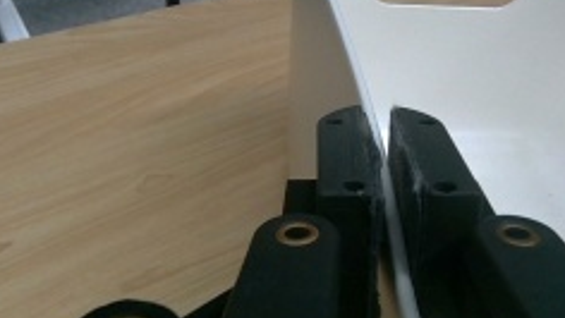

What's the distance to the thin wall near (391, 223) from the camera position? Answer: Depth: 3 inches.
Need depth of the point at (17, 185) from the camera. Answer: I'd say 11 inches.
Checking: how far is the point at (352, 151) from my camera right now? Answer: 4 inches or so.
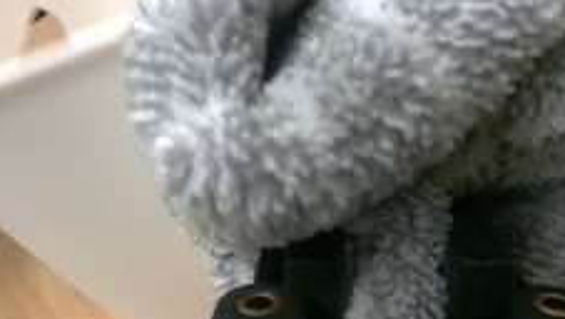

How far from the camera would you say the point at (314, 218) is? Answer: Close to 3 inches.
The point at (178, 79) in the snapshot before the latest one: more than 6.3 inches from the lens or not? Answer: yes
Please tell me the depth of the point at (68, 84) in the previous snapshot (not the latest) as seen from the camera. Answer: Estimated at 14 inches.
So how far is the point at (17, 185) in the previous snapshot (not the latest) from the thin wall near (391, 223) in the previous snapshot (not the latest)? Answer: It comes to 10 inches.
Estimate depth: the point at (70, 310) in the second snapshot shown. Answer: Estimated at 10 inches.
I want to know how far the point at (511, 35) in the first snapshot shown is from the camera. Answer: Roughly 11 inches.
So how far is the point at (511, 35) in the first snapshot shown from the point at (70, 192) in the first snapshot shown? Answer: About 10 inches apart.
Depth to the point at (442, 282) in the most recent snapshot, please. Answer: About 3 inches.
